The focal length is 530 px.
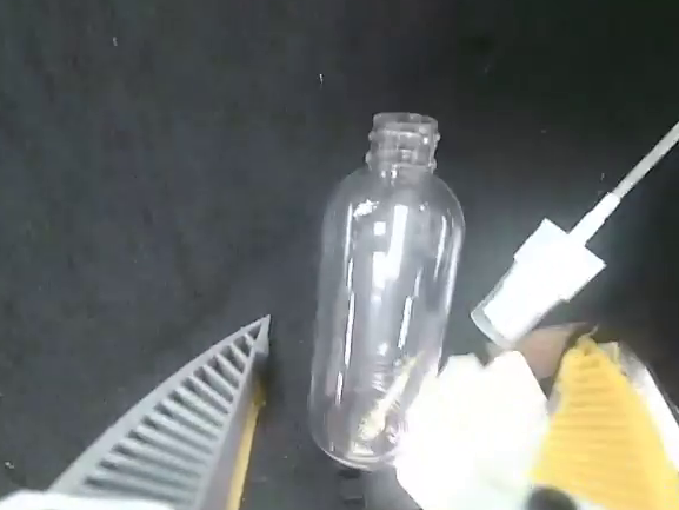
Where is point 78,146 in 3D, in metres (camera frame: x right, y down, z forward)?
(-0.086, -0.036, 0.175)

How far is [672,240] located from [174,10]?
17.6 cm

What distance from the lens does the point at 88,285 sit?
19.4cm

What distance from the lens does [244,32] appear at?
161mm

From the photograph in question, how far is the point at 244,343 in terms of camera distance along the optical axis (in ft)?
0.396

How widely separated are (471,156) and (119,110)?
0.372 feet

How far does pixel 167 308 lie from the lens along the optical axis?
196 millimetres

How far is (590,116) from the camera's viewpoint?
16.7 centimetres

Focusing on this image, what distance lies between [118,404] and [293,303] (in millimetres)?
86

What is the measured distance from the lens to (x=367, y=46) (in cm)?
16.1

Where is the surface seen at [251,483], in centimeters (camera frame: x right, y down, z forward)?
(-3.7, 9.7, 22.7)

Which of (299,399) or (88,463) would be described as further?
(299,399)

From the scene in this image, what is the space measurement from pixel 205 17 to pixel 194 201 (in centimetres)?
5.8

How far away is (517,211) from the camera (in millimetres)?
179

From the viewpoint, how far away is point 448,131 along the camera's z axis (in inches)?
6.69

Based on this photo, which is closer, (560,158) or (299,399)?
(560,158)

